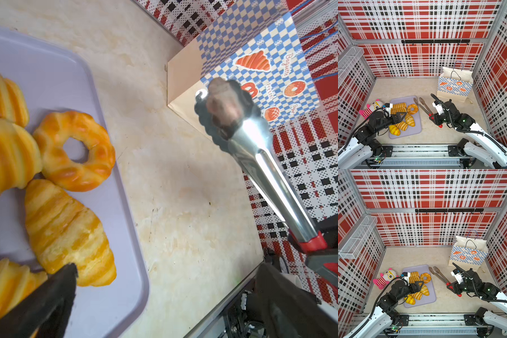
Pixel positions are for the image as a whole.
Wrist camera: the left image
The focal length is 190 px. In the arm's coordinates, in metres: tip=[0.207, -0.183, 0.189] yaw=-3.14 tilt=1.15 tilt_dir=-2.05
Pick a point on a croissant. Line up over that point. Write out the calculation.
Croissant: pixel (67, 231)
Where the gripper would land: (44, 275)
Offset right in the image ≈ -0.002 m
Offset up in the image ≈ 0.037 m
Image right, in the arm's axes = (cos(yaw), sin(yaw)) = (cos(-3.14), sin(-3.14)) = (-1.000, -0.002)
Image up, in the arm's axes = (-sin(yaw), cos(yaw)) = (0.002, -1.000)
Move = offset right × image right + offset up × image up = -0.002 × (-1.000, -0.002) + 0.037 × (0.002, -1.000) = (0.002, -0.037) m
New position = tip + move = (0.207, -0.183) + (0.002, -0.037) = (0.209, -0.220) m
Length of the move = √(0.002² + (-0.037)²) = 0.037 m
Lined up already (within 0.02 m)? 0.037 ≥ 0.02, so no
